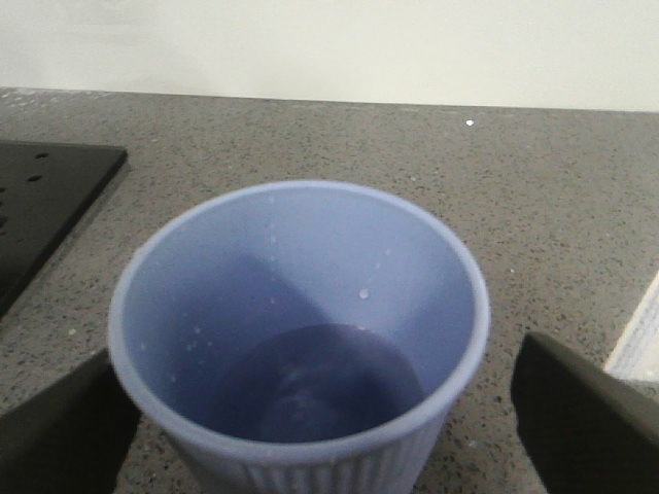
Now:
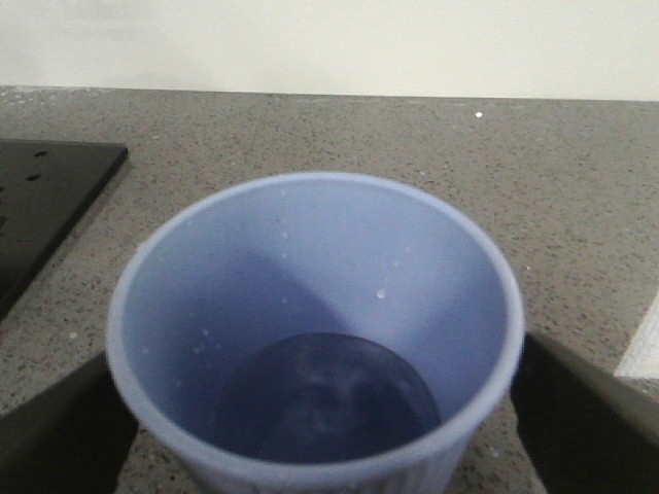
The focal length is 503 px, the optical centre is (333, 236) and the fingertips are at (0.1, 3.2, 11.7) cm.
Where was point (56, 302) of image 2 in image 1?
[55, 299]
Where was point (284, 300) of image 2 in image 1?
[272, 300]
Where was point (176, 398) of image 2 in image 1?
[171, 390]
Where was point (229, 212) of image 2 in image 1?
[220, 218]
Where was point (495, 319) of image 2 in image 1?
[465, 317]
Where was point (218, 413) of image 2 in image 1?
[212, 403]
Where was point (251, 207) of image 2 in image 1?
[242, 213]
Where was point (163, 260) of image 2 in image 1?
[158, 263]
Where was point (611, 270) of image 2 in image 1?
[591, 273]
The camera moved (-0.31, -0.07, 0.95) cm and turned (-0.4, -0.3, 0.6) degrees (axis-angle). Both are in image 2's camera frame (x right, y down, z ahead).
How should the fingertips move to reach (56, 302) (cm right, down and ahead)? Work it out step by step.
In image 1: (55, 299)
Lens distortion: small
Without the rotation = (55, 299) rotated by (0.4, 0.3, -0.6) degrees = (59, 298)
Parallax in y = 298 - 302 = -4 px, too small to triangulate
Depth by eye ≈ 24.5 cm
Right of the camera = (x - centre x) * depth / focal length = (56 - 333) * 24.5 / 503 = -13.5 cm
Down from the camera = (y - centre y) * depth / focal length = (302 - 236) * 24.5 / 503 = 3.2 cm
From the fingertips = (right, down, depth) - fingertips = (-13.5, 3.2, 24.5) - (0.1, 3.2, 11.7) = (-13.6, 0.0, 12.8) cm
Between the fingers? no
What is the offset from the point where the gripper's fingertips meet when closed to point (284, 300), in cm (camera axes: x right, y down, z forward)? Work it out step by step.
In image 1: (272, 300)
Lens distortion: small
Without the rotation = (272, 300) rotated by (0.4, 0.3, -0.6) degrees = (275, 297)
Parallax in x = 275 - 284 = -9 px, too small to triangulate
Depth by eye ≈ 14.8 cm
Right of the camera = (x - centre x) * depth / focal length = (284 - 333) * 14.8 / 503 = -1.4 cm
Down from the camera = (y - centre y) * depth / focal length = (300 - 236) * 14.8 / 503 = 1.9 cm
From the fingertips = (right, down, depth) - fingertips = (-1.4, 1.9, 14.8) - (0.1, 3.2, 11.7) = (-1.5, -1.3, 3.1) cm
Between the fingers? no
